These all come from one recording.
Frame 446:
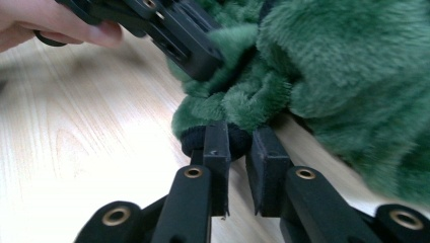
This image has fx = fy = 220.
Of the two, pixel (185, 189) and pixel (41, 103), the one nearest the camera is pixel (185, 189).
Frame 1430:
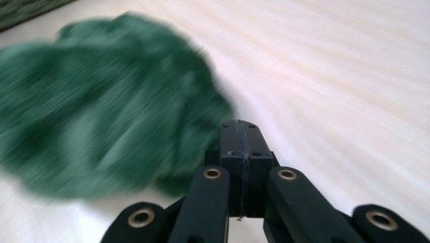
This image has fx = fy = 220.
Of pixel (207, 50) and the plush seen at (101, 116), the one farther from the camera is pixel (207, 50).
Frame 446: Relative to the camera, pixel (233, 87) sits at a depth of 12.2 centimeters.
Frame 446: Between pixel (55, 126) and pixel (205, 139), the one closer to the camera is pixel (205, 139).
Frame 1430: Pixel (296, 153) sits 15.6 centimeters from the camera.
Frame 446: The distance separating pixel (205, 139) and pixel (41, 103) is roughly 17.5 centimeters.
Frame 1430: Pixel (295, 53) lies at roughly 20.9 centimeters from the camera.
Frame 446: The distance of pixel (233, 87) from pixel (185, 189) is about 7.5 centimeters.
